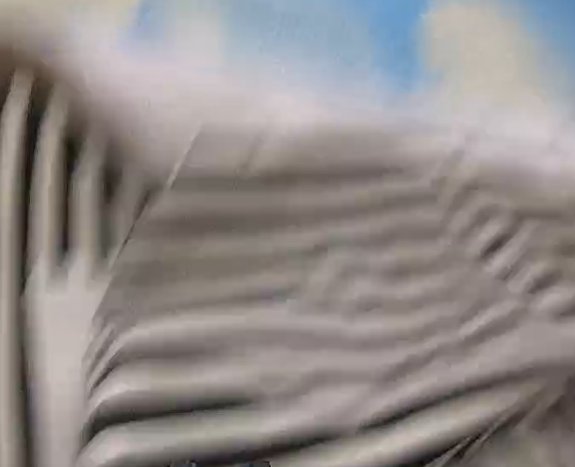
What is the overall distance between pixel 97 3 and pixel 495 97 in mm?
254

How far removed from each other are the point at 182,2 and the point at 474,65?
20.0 centimetres

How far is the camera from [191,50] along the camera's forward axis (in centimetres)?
30.9

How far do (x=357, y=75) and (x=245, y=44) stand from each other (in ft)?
0.218

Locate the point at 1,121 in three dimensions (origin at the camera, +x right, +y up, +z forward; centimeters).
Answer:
(-11.0, 4.6, 22.9)

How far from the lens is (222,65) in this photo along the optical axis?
31.2 centimetres

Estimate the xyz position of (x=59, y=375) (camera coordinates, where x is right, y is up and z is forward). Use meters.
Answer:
(-0.073, -0.044, 0.190)

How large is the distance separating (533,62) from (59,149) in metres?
0.366

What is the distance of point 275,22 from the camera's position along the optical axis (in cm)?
34.7

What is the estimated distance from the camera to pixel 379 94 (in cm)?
35.0

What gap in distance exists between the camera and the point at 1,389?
0.181 m

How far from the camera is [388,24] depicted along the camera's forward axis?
15.38 inches

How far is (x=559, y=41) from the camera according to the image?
491 millimetres

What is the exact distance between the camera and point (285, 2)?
14.19 inches

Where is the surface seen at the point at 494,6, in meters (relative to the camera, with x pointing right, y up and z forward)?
(0.167, 0.185, 0.470)

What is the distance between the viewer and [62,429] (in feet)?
0.597
